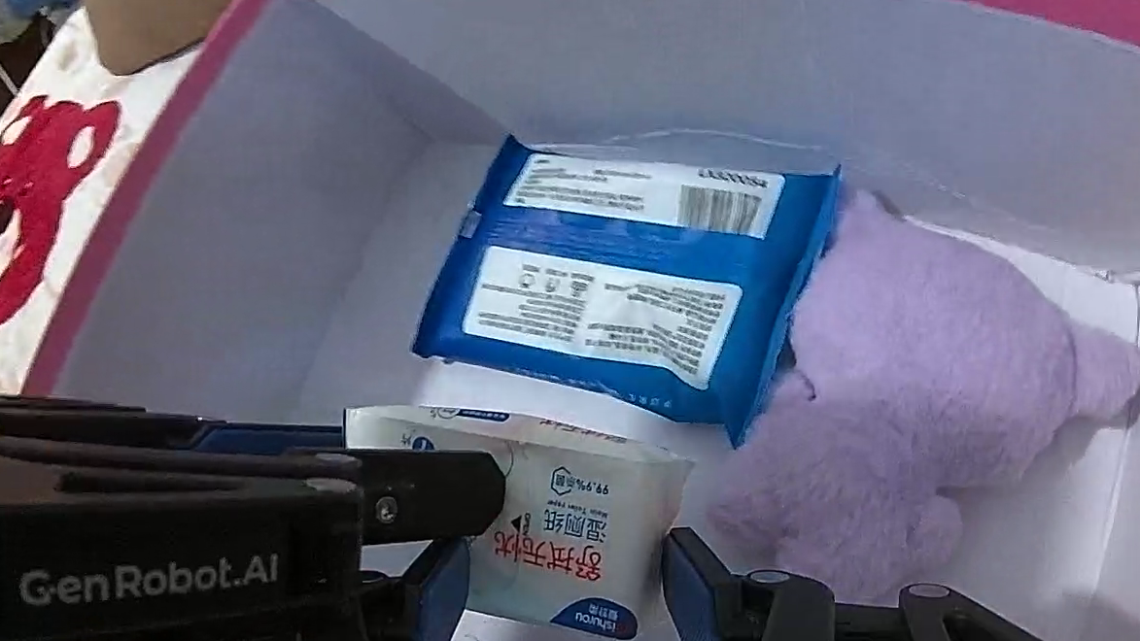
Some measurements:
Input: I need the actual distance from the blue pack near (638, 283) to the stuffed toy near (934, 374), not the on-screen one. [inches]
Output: 3.4 inches
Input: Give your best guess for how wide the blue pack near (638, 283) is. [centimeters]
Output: 7.1 centimeters
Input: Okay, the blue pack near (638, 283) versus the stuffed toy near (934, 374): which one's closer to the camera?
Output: the stuffed toy
